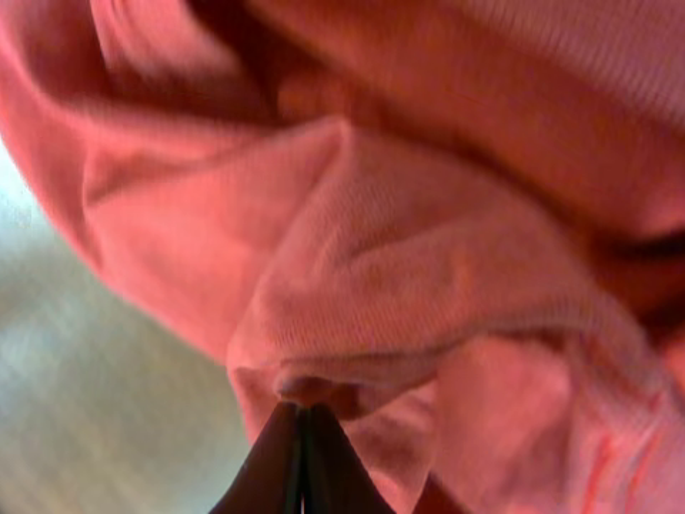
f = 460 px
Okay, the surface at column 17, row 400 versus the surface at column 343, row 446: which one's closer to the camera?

The surface at column 343, row 446.

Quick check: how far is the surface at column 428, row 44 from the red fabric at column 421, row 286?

Approximately 4.5 cm.

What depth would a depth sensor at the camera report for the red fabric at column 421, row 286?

Approximately 8.8 cm.

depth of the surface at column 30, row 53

Approximately 9.5 cm.

